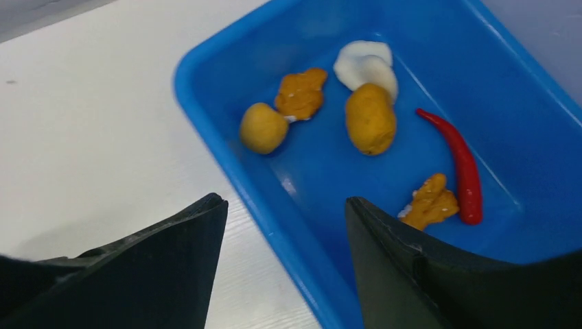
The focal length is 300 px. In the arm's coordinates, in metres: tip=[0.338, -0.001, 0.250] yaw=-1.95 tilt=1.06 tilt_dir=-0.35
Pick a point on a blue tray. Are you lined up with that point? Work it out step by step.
Blue tray: at (469, 75)
Going straight down, the gripper lands at: (293, 211)
Gap right in the image ≈ 0.203 m
Gap up in the image ≈ 0.153 m
Image right, in the arm's axes = (cos(yaw), sin(yaw)) = (cos(-1.95), sin(-1.95)) = (-0.370, -0.929)
Image up, in the arm's axes = (-sin(yaw), cos(yaw)) = (0.929, -0.370)
Move = gap right · image right + gap up · image up = 0.203 · (-0.370, -0.929) + 0.153 · (0.929, -0.370) = (0.067, -0.245) m
New position = tip + move = (0.338, -0.001) + (0.067, -0.245) = (0.405, -0.246) m
Distance to move = √(0.067² + (-0.245)²) = 0.254 m
Lined up (within 0.02 m)? 0.254 ≥ 0.02, so no
